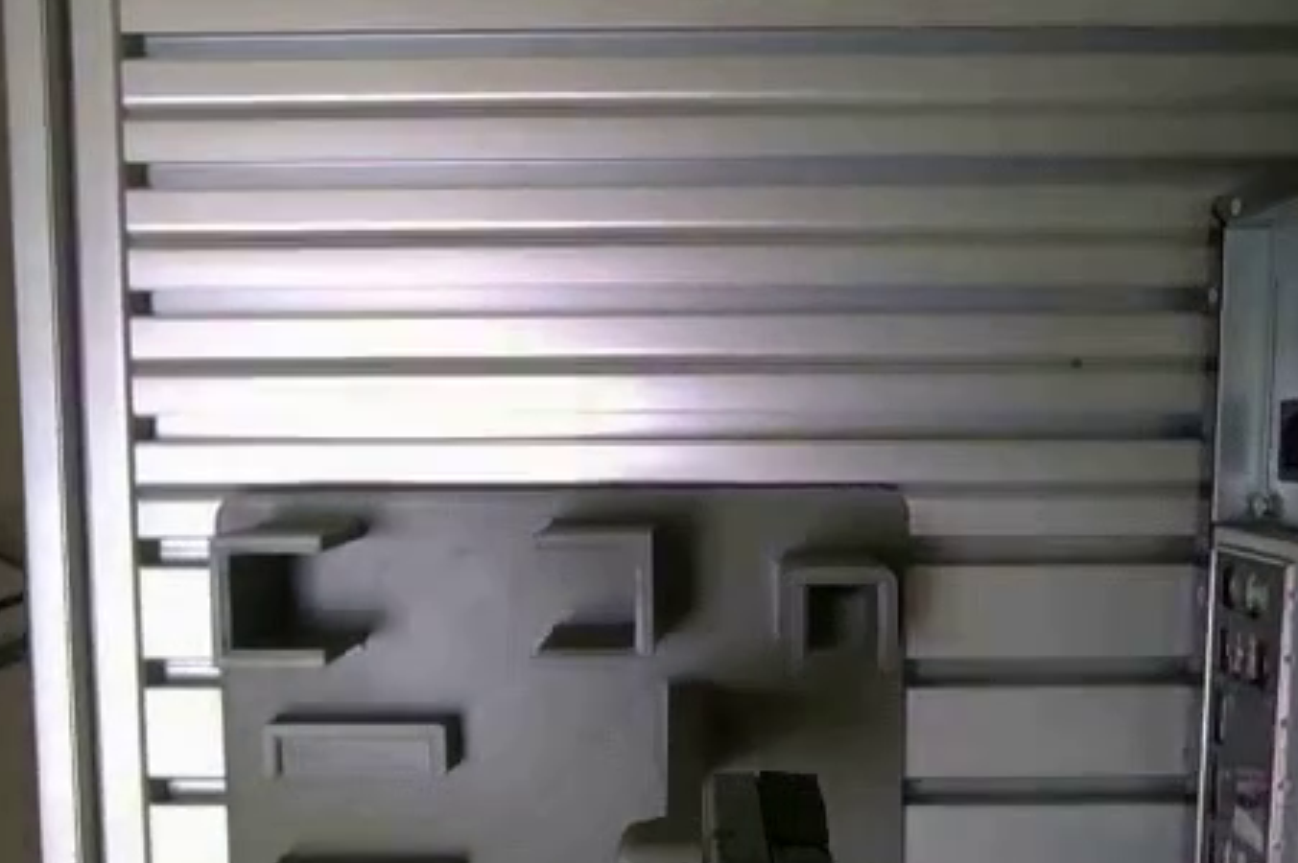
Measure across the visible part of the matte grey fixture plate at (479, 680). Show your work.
Physical span ≈ 21.4 cm
Edges: (228, 743), (901, 701)
Apparent span = √((901 − 228)² + (743 − 701)²) = 674 px
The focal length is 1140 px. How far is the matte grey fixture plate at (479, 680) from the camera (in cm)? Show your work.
Depth = focal length × physical span ÷ apparent span = 1140 × 21.4 ÷ 674 = 36.2 cm
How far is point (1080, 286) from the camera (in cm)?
35.1
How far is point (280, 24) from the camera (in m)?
0.351
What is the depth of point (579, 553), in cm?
35.5
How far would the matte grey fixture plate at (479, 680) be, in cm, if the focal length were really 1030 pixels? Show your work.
Depth = focal length × physical span ÷ apparent span = 1030 × 21.4 ÷ 674 = 32.7 cm
